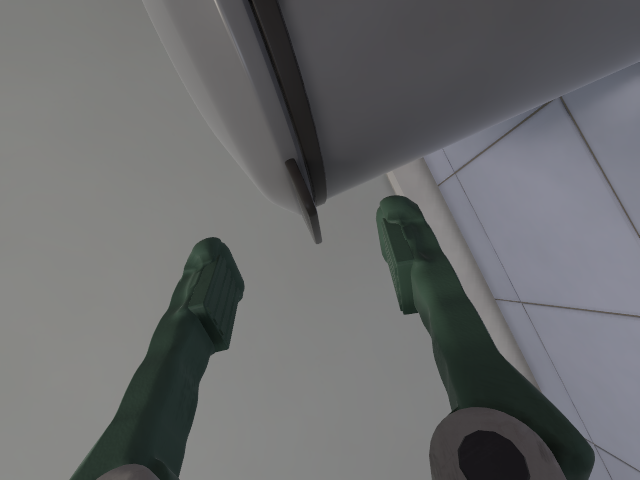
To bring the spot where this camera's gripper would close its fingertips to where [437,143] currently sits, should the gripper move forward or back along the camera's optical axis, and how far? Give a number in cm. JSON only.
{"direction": "forward", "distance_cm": 6.7}

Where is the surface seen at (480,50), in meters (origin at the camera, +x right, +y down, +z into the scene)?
(0.073, -0.086, 0.147)

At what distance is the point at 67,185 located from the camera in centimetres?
80.4

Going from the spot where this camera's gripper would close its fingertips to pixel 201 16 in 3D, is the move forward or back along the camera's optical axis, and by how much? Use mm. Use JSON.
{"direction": "back", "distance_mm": 23}

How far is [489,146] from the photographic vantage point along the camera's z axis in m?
0.563

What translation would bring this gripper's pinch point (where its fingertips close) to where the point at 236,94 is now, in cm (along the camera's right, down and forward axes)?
(-2.7, -6.2, -0.7)

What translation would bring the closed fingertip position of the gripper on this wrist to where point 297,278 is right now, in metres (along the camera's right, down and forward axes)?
(-0.049, 0.089, 0.648)

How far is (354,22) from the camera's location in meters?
0.123

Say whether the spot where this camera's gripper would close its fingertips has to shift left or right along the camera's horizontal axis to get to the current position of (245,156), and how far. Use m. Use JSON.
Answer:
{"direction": "left", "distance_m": 0.031}

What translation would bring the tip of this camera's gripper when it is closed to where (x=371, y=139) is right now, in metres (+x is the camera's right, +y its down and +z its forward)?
(0.032, -0.055, 0.029)

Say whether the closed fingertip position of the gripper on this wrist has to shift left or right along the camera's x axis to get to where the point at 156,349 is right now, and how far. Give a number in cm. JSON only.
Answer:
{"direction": "left", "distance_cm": 4.1}

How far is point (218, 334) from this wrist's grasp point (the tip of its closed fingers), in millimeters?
48

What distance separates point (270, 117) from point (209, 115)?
0.053 meters

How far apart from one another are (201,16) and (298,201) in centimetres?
9.4

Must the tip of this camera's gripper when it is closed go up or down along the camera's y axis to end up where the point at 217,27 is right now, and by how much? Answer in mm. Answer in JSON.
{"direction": "up", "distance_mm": 78}

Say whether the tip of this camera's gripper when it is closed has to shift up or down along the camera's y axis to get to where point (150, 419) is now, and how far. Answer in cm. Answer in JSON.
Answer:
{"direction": "down", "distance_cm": 3.6}

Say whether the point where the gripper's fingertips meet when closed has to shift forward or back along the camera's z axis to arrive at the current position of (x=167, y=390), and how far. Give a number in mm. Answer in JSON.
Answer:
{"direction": "back", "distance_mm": 55}

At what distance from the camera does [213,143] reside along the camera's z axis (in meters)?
0.821

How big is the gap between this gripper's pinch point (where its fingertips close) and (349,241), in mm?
665

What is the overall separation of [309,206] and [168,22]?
93 mm
